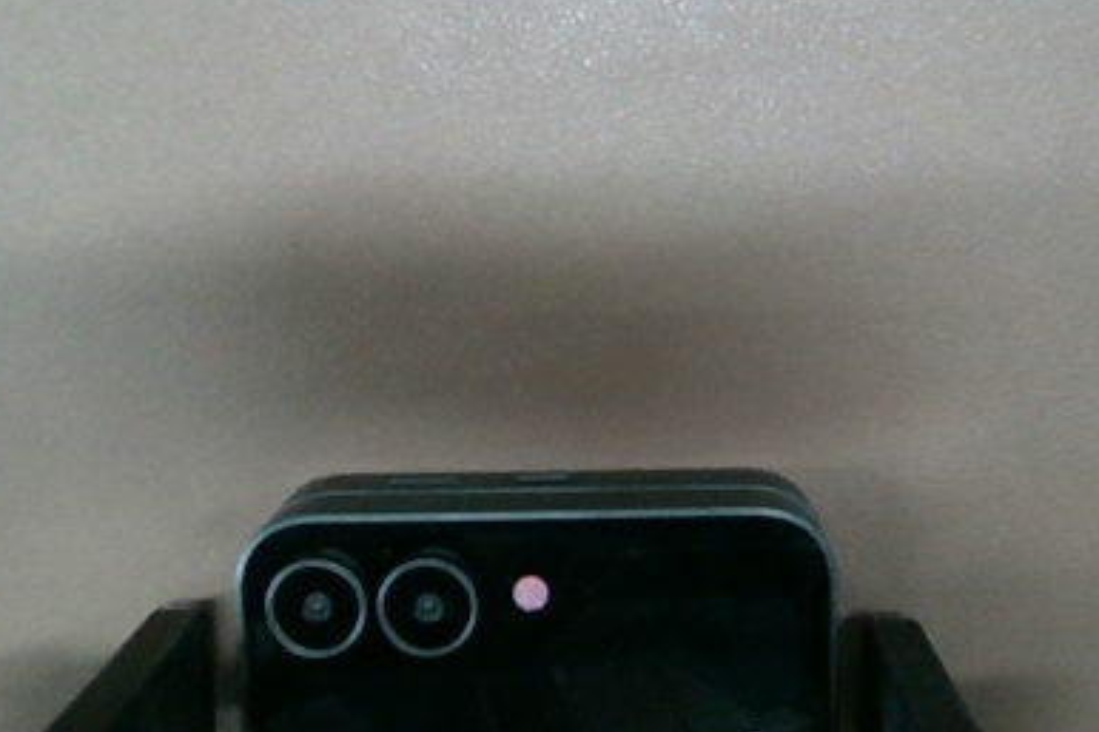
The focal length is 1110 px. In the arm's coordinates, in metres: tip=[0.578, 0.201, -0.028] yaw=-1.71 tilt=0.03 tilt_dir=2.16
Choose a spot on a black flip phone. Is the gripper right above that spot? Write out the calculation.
Black flip phone: at (539, 727)
Going straight down, the gripper lands at: (540, 640)
Error right in the image ≈ 0.003 m
Error up in the image ≈ 0.006 m, after correcting for the viewing angle (in raw pixels, the point is below the landing spot)
Image right, in the arm's axes = (cos(yaw), sin(yaw)) = (cos(-1.71), sin(-1.71)) = (-0.139, -0.990)
Image up, in the arm's axes = (-sin(yaw), cos(yaw)) = (0.990, -0.139)
Move = error right × image right + error up × image up = 0.003 × (-0.139, -0.990) + 0.006 × (0.990, -0.139) = (0.006, -0.004) m
New position = tip + move = (0.578, 0.201) + (0.006, -0.004) = (0.584, 0.197) m
Length of the move = √(0.006² + (-0.004)²) = 0.007 m
Lined up (within 0.02 m)? 0.007 < 0.02, so yes
